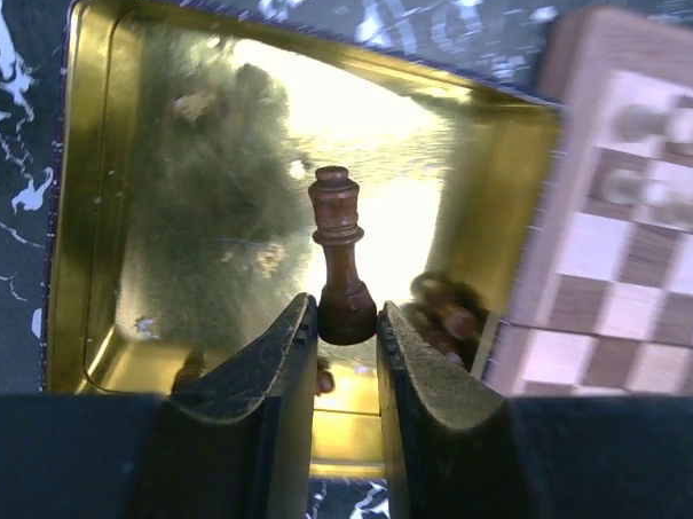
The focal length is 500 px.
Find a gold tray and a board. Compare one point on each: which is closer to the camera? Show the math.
Gold tray: at (186, 252), depth ≈ 21.8 cm
Board: at (682, 296), depth ≈ 24.7 cm
Depths: 21.8 < 24.7
Closer to the camera: gold tray
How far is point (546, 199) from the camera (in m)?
0.219
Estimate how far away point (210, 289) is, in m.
0.225
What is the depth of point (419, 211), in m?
0.232
